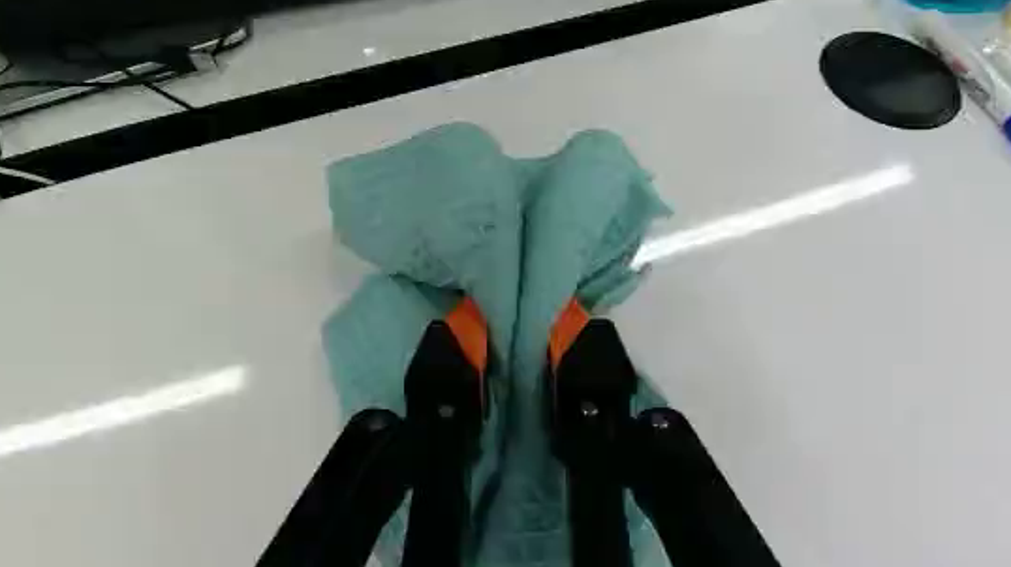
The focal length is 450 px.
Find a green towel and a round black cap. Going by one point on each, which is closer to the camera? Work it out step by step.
Green towel: pixel (435, 211), depth ≈ 17.8 cm
Round black cap: pixel (891, 79), depth ≈ 29.6 cm
Comparison: 17.8 < 29.6
Closer: green towel
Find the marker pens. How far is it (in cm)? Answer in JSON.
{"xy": [996, 104], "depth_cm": 27.6}
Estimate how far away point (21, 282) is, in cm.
23.0
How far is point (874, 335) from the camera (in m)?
0.218
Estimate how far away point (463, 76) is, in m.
0.317
